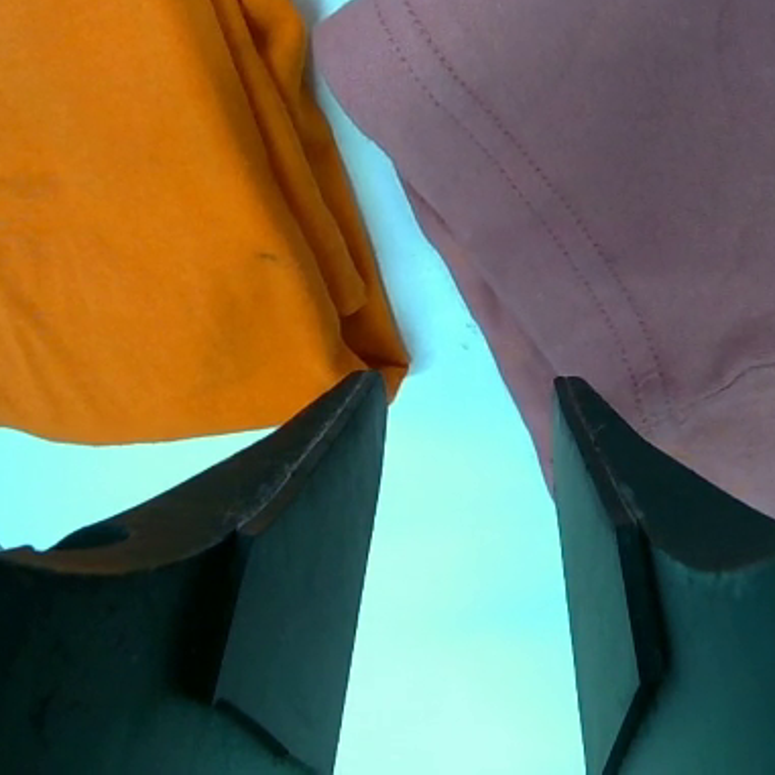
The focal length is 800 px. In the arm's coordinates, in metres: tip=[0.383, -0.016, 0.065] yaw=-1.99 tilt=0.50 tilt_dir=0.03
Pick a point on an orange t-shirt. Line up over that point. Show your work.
Orange t-shirt: pixel (55, 104)
Where the gripper would land: (517, 297)
Error right in the picture ~ -0.103 m
Error up in the picture ~ 0.044 m
Picture right, in the arm's axes = (cos(yaw), sin(yaw)) = (cos(-1.99), sin(-1.99)) = (-0.407, -0.913)
Picture up, in the arm's axes = (-sin(yaw), cos(yaw)) = (0.913, -0.407)
Move = error right * picture right + error up * picture up = -0.103 * (-0.407, -0.913) + 0.044 * (0.913, -0.407) = (0.082, 0.076) m
Goal = tip + move = (0.383, -0.016) + (0.082, 0.076) = (0.465, 0.060) m
Distance to move = sqrt(0.082**2 + 0.076**2) = 0.112 m
Lined up already (within 0.02 m)? 0.112 >= 0.02, so no
